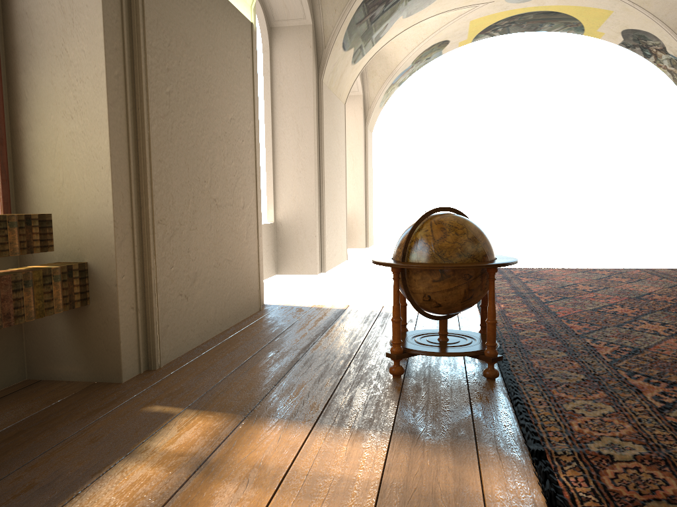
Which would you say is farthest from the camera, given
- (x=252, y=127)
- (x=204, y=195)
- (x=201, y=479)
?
(x=252, y=127)

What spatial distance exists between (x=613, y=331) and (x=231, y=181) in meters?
4.78

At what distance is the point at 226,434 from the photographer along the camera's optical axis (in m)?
3.78

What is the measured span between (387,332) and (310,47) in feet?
25.2

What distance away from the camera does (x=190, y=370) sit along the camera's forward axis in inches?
209

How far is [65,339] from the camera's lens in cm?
501

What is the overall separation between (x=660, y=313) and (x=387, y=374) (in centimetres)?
447

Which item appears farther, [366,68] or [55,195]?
[366,68]

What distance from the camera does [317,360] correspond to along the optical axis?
219 inches

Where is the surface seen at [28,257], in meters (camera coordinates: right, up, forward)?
(-2.64, 0.07, 4.99)

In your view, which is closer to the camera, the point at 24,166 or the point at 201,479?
the point at 201,479

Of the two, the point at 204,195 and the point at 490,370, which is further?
the point at 204,195

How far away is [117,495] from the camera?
9.84 ft

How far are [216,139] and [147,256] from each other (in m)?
2.07

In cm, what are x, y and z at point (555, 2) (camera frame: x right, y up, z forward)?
(654, 791, 1766)

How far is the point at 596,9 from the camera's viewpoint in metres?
17.8

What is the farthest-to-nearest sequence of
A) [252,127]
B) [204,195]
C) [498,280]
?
1. [498,280]
2. [252,127]
3. [204,195]

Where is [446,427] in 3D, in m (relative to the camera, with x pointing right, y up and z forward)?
(0.71, -1.07, 3.85)

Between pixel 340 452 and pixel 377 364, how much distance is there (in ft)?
6.53

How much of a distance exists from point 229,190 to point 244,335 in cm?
180

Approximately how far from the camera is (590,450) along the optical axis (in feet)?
11.1

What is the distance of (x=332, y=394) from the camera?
15.1 feet

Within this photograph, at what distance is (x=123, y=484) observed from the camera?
123 inches
